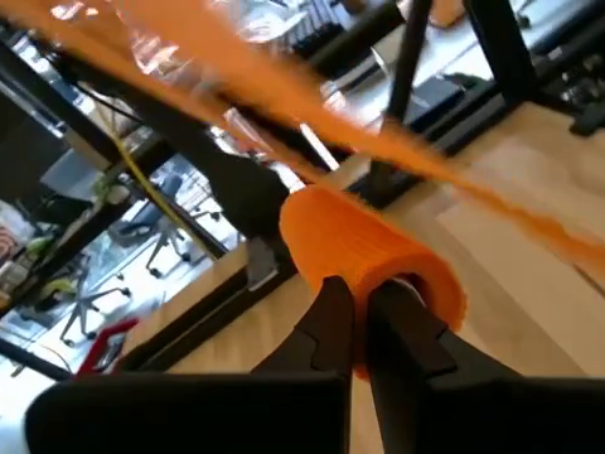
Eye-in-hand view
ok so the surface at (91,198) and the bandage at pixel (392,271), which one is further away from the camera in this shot surface at (91,198)
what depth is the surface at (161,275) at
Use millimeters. 3305
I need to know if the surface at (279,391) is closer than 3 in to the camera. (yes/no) yes
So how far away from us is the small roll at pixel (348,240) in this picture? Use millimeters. 112
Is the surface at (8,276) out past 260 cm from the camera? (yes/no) no
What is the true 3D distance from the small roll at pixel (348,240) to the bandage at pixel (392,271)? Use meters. 0.019
